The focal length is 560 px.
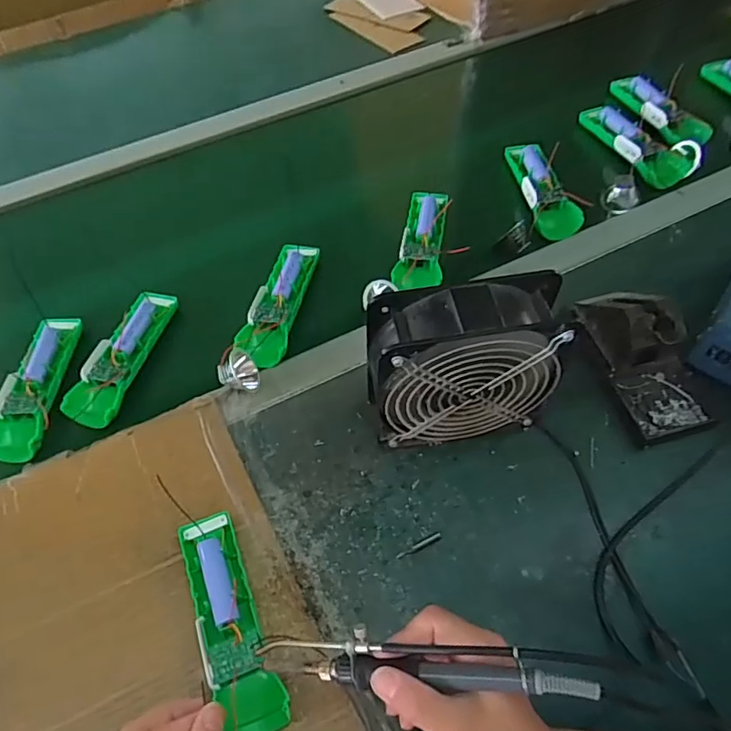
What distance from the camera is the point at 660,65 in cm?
74.1

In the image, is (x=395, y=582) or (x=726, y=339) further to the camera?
(x=726, y=339)

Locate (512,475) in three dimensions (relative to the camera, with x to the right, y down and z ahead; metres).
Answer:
(0.125, 0.096, 0.473)

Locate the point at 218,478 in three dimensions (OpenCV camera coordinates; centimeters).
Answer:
(-12.5, 9.8, 46.5)

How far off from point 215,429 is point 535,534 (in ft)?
0.939

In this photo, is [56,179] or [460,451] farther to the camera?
[56,179]

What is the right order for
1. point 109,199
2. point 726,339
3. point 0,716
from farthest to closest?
point 109,199, point 726,339, point 0,716

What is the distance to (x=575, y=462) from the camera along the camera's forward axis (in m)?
0.469

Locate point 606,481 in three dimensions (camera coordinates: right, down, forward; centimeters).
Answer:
(19.9, 9.7, 45.7)

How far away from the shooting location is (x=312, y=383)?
1.731 feet

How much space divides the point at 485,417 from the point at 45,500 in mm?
376

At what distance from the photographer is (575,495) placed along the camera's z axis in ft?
1.488

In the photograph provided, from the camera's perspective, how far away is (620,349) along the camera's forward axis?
1.574ft

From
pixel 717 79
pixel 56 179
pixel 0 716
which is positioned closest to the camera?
pixel 0 716

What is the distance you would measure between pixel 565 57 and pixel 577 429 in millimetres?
572

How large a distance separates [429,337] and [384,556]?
181 mm

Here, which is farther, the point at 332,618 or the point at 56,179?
the point at 56,179

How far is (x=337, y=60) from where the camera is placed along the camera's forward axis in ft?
2.570

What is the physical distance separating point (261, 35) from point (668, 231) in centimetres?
63.2

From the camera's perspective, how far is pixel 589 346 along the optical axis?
1.656 feet

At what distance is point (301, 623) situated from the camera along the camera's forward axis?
39.7 centimetres

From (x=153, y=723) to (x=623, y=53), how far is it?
0.881 meters

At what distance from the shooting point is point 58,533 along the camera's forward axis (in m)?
0.437
